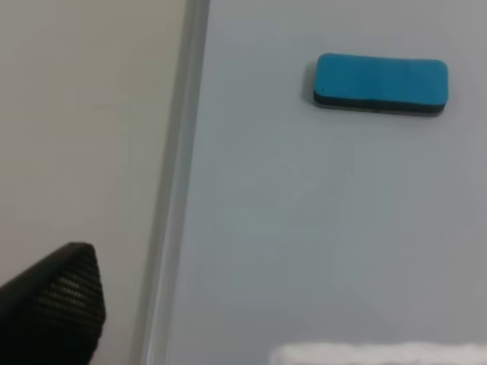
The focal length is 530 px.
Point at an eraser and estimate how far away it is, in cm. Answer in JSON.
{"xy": [381, 83], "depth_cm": 40.6}
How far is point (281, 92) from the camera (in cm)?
43.2
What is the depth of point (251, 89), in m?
0.435
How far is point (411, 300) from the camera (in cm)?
33.2
